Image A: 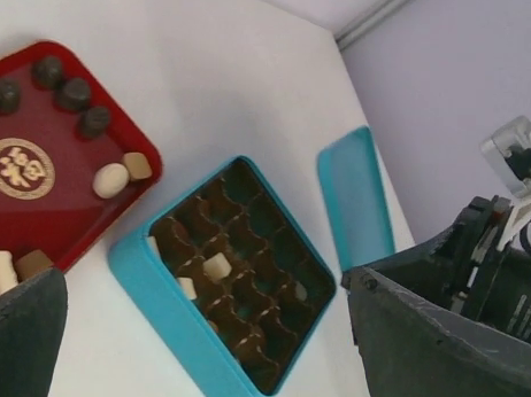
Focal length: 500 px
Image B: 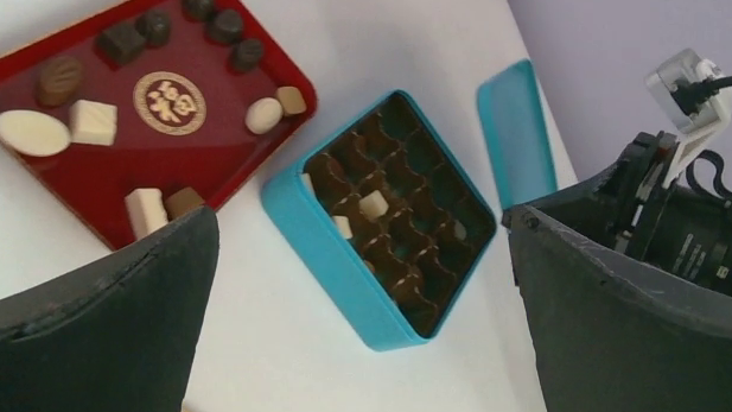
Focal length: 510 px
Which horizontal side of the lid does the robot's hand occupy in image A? left
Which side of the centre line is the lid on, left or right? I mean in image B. right
